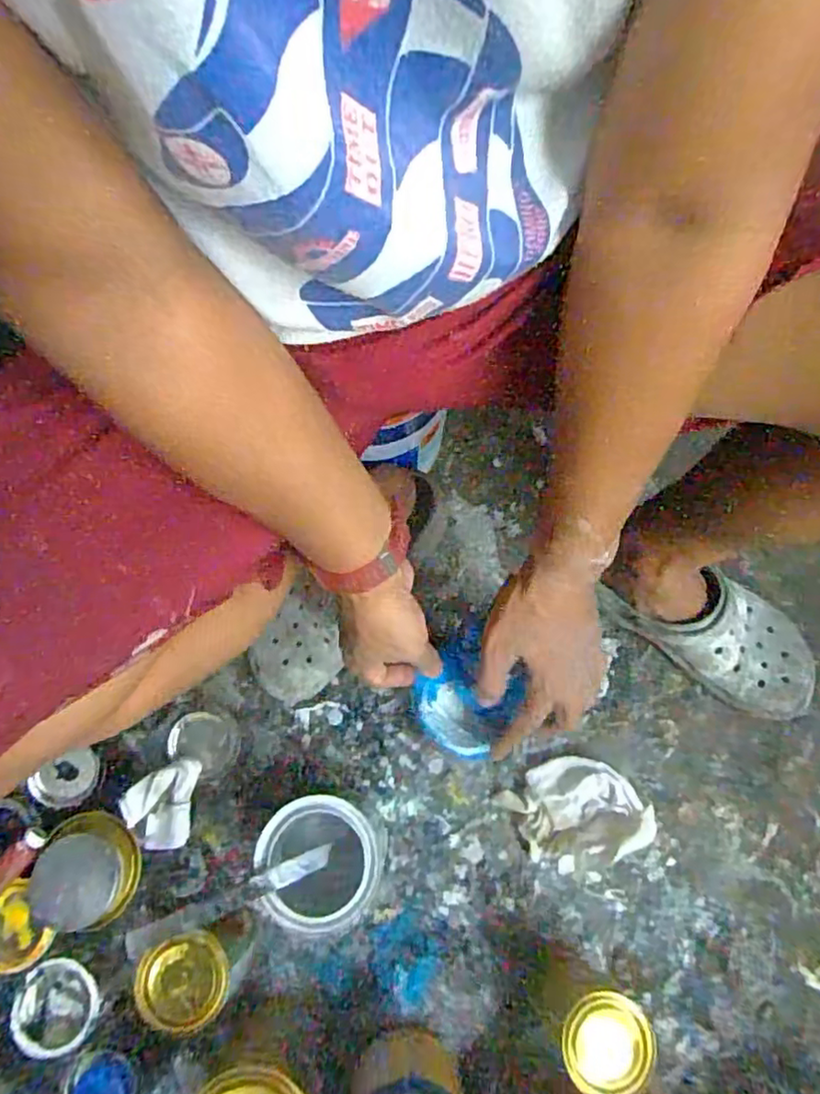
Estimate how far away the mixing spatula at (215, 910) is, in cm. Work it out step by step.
Edges: (126, 951), (332, 849)
Physical span ~ 18.1 cm
Span in pixels = sqrt((332 - 126)**2 + (951 - 849)**2) = 230 px
Focal length ~ 630 px
Depth = focal length * physical span / span in pixels = 630 * 18.1 / 230 = 49.6 cm
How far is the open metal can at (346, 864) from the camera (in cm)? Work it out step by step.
Edges: (317, 795), (317, 938)
Physical span ~ 13.4 cm
Span in pixels = 938 - 795 = 143 px
Depth = focal length * physical span / span in pixels = 630 * 13.4 / 143 = 59.0 cm
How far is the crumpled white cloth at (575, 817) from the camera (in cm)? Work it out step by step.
Edges: (496, 804), (652, 805)
Physical span ~ 15.9 cm
Span in pixels = sqrt((652 - 496)**2 + (805 - 804)**2) = 156 px
Depth = focal length * physical span / span in pixels = 630 * 15.9 / 156 = 64.2 cm
